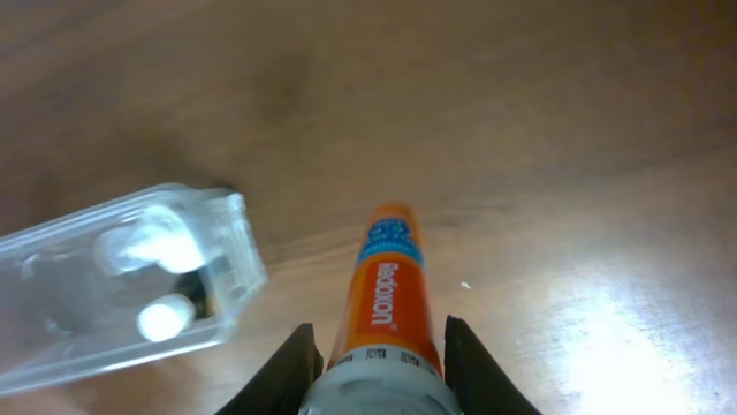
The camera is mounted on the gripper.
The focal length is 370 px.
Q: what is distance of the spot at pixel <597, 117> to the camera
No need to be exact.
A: 12 inches
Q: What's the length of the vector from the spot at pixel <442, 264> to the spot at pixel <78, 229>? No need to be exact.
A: 16 inches
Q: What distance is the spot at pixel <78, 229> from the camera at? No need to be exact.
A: 16 inches
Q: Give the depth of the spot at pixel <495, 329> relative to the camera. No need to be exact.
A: 14 inches
